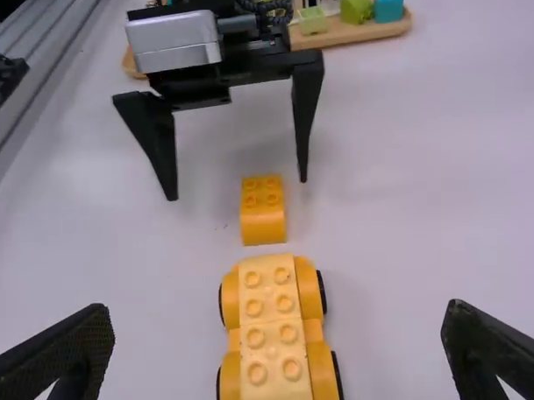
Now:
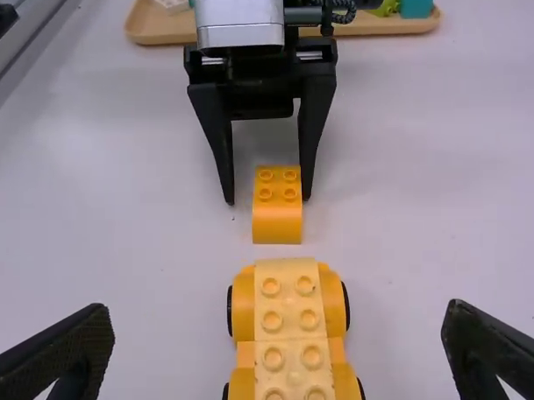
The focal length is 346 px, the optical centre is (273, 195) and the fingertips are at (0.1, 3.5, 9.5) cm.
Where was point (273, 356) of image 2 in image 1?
[254, 336]
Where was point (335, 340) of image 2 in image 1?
[311, 321]
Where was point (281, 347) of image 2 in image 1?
[261, 328]
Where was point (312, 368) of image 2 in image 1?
[288, 343]
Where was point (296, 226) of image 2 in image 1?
[279, 226]
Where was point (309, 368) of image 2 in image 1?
[285, 343]
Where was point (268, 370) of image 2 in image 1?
[251, 348]
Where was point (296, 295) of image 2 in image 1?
[274, 284]
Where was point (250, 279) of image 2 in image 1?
[236, 275]
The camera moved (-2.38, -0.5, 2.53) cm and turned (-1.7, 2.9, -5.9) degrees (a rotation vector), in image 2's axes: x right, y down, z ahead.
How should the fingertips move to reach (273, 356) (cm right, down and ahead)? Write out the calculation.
In image 1: (254, 336)
Lens distortion: small
Corrected for the turn = (254, 336) rotated by (1.7, -2.9, 5.9) degrees = (223, 321)
Shift in x = 223 − 273 = -50 px
Pixels from centre = 223 − 273 = -50 px
Depth = (focal length × move right − pixels from centre × move ahead) / shift = (346 × (-2.38) − (-50) × 2.53) / (-50) = (-823.48 − (-126.5)) / (-50) = -696.98 / (-50) = 13.9 cm
Right of the camera = (x − centre x) × depth / focal length = (273 − 273) × 13.9 / 346 = 0.0 cm
Down from the camera = (y − centre y) × depth / focal length = (356 − 195) × 13.9 / 346 = 6.5 cm
From the fingertips = (right, down, depth) − fingertips = (0.0, 6.5, 13.9) − (0.1, 3.5, 9.5) = (-0.1, 3.0, 4.4) cm
If I closed now, would that point be between the fingertips? no
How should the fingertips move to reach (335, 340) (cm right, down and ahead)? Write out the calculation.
In image 1: (311, 321)
Lens distortion: small
Corrected for the turn = (311, 321) rotated by (1.7, -2.9, 5.9) degrees = (281, 311)
Shift in x = 281 − 335 = -54 px
Pixels from centre = 281 − 273 = 8 px
Depth = (focal length × move right − pixels from centre × move ahead) / shift = (346 × (-2.38) − 8 × 2.53) / (-54) = (-823.48 − 20.24) / (-54) = -843.72 / (-54) = 15.6 cm
Right of the camera = (x − centre x) × depth / focal length = (335 − 273) × 15.6 / 346 = 2.8 cm
Down from the camera = (y − centre y) × depth / focal length = (340 − 195) × 15.6 / 346 = 6.5 cm
From the fingertips = (right, down, depth) − fingertips = (2.8, 6.5, 15.6) − (0.1, 3.5, 9.5) = (2.7, 3.0, 6.1) cm
If I closed now, would that point be between the fingertips? no
